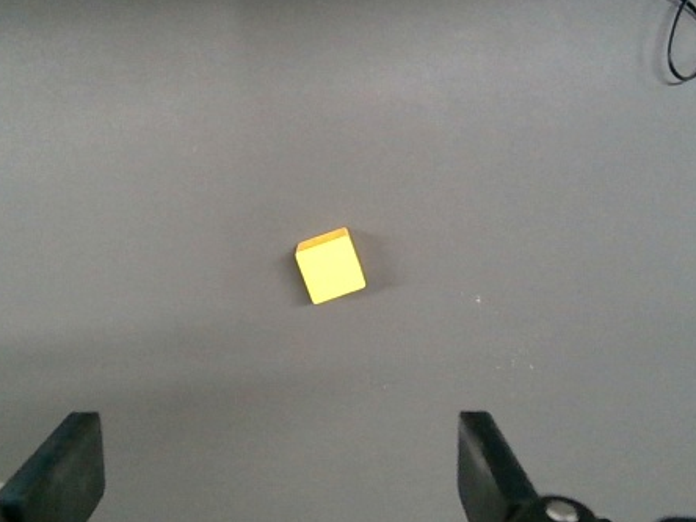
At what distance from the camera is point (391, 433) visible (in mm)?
632

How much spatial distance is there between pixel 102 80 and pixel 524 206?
16.53 inches

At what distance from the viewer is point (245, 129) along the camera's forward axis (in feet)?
1.853

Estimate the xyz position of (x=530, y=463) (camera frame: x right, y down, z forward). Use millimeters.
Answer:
(185, 205, 645)

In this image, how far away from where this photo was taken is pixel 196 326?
0.601 meters

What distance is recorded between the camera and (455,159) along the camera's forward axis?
579 mm

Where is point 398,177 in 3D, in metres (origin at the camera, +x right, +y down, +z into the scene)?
(0.048, -0.080, 0.580)

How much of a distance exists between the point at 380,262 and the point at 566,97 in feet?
0.768

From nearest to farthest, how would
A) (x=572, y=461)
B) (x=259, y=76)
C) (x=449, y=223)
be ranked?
1. (x=259, y=76)
2. (x=449, y=223)
3. (x=572, y=461)

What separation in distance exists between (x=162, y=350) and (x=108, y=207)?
152 mm

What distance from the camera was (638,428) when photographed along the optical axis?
64.2 cm

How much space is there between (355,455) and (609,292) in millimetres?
301

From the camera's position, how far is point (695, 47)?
22.38 inches

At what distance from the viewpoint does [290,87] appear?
0.559 meters

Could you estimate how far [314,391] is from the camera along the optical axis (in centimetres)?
62.0

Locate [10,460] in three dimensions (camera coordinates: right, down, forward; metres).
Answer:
(-0.353, 0.208, 0.621)

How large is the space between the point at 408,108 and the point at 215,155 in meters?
0.188

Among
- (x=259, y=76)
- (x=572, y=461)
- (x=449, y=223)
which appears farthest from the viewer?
(x=572, y=461)

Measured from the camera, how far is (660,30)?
1.850 ft

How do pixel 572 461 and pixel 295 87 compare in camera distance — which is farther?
pixel 572 461

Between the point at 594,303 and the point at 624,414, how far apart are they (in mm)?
121

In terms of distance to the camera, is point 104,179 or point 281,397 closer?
point 104,179

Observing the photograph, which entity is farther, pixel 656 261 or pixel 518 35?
pixel 656 261
